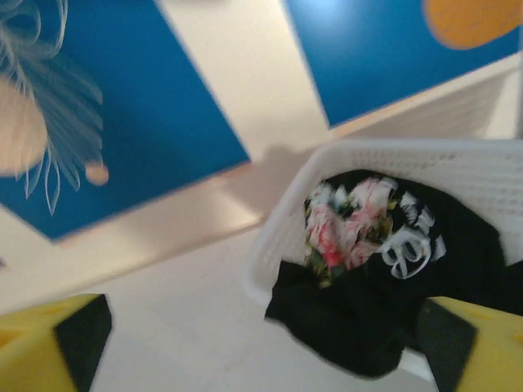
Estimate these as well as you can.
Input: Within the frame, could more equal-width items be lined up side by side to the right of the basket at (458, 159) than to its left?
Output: no
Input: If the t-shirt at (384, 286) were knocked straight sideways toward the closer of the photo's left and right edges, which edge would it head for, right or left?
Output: right
